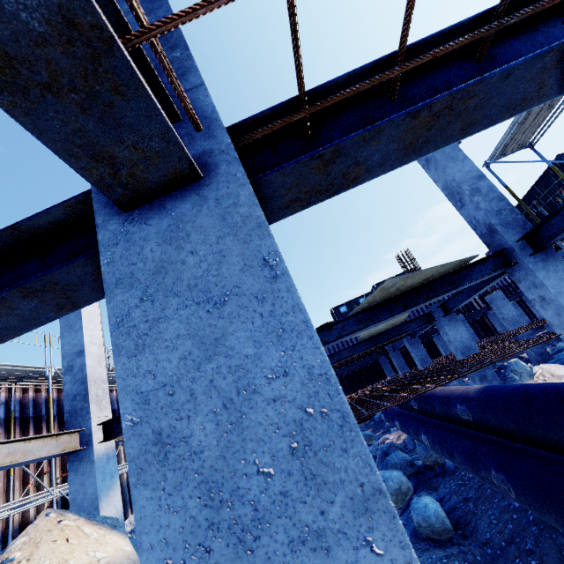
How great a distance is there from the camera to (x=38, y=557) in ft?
7.94

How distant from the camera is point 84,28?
61cm

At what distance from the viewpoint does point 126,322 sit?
0.91m

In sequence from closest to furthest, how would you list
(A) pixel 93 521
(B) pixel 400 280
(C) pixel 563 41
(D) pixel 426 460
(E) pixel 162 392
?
(E) pixel 162 392 → (C) pixel 563 41 → (A) pixel 93 521 → (B) pixel 400 280 → (D) pixel 426 460

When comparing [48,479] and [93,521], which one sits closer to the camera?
[93,521]

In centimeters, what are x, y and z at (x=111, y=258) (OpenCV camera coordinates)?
(-61, -8, 101)

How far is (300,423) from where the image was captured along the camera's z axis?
71cm

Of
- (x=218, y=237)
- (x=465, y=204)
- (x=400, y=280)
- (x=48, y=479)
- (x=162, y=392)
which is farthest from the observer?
(x=48, y=479)

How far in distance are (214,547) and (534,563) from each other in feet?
20.7

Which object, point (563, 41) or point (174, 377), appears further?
point (563, 41)

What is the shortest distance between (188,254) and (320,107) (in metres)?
0.87

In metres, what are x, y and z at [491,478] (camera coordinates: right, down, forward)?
(2.78, 2.61, 3.75)

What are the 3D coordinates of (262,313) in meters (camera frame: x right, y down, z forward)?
(-0.06, 0.09, 0.84)

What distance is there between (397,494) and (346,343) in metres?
22.7

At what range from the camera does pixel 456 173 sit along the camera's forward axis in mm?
6496

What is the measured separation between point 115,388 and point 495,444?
655 inches

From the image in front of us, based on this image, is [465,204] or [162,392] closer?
[162,392]

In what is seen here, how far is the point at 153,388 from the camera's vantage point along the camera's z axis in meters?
0.81

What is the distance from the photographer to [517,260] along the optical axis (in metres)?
5.70

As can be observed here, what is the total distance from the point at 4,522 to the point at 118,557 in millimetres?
10388

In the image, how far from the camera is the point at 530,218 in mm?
21266

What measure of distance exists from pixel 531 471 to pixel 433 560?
3.68 meters

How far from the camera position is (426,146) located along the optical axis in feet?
4.58
